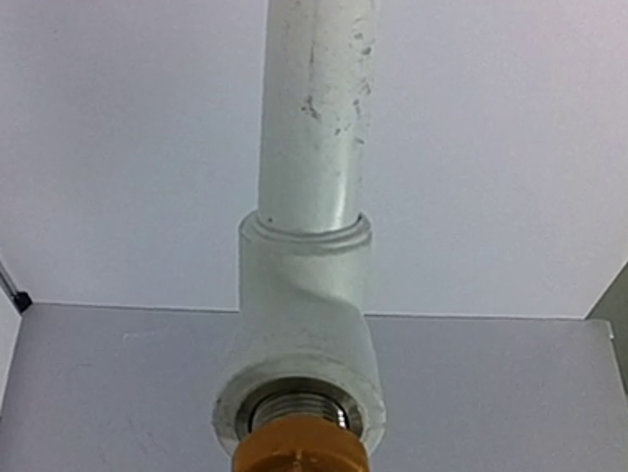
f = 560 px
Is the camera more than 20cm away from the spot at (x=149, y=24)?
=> Yes.
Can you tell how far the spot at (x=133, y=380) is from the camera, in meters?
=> Around 0.760m.
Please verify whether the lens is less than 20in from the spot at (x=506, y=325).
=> No.
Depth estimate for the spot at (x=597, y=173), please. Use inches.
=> 24.7in or so.
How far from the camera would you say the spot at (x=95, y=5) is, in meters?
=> Roughly 0.447m.
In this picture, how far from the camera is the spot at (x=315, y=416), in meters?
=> It's about 0.108m away.
